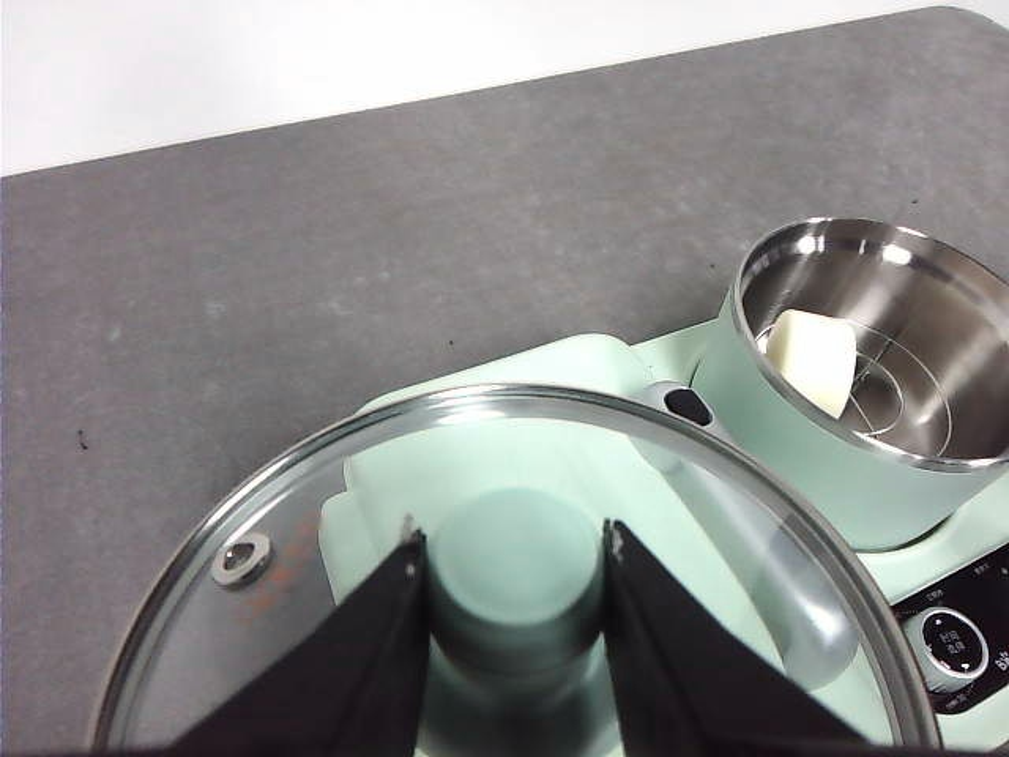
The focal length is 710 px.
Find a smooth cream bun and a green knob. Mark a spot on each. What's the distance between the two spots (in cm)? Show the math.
Smooth cream bun: at (812, 360), depth ≈ 34.5 cm
Green knob: at (513, 592), depth ≈ 9.8 cm
Gap across the image ≈ 14.8 cm
Depth gap = 34.5 - 9.8 = 24.7 cm
Straight-line distance = sqrt(gap across the image^2 + depth gap^2) = sqrt(14.8^2 + 24.7^2) = 28.8 cm
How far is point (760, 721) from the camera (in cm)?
6.9
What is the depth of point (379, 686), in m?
0.09
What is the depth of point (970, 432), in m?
0.37
